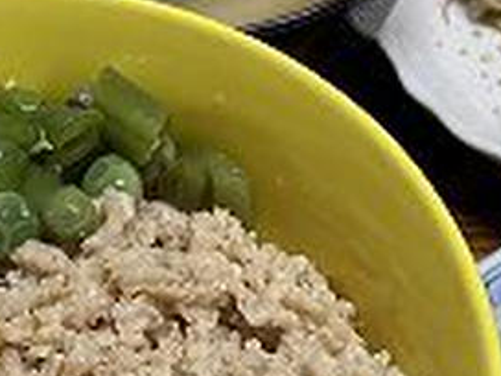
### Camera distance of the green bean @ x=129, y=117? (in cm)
Around 46.5 cm.

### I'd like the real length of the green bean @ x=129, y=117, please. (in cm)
Around 1.7 cm.

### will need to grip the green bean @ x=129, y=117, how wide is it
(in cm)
Around 1.0 cm.

